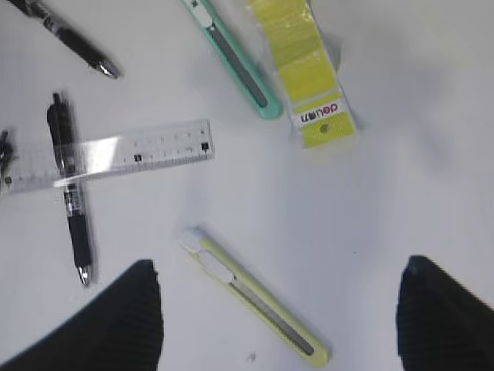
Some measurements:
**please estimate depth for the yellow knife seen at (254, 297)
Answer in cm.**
It's about 33.2 cm away.

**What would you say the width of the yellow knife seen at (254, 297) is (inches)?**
Around 0.6 in, I'd say.

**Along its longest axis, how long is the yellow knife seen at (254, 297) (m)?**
0.128 m.

